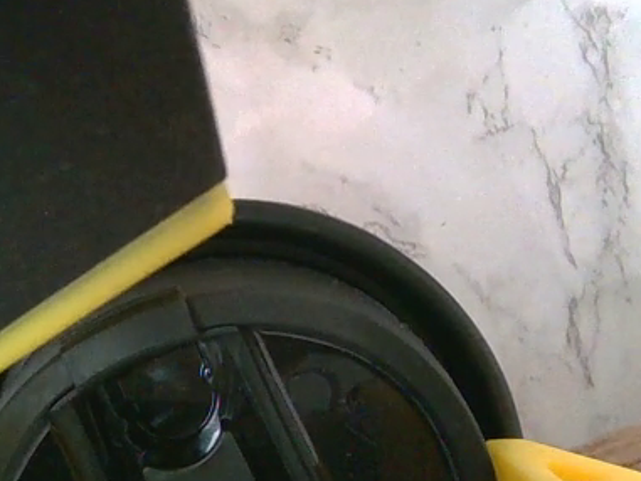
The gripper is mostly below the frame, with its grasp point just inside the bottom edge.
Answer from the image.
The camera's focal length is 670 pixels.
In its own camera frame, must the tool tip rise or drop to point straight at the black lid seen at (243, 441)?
up

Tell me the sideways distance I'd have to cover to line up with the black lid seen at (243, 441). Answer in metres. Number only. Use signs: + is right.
0.002

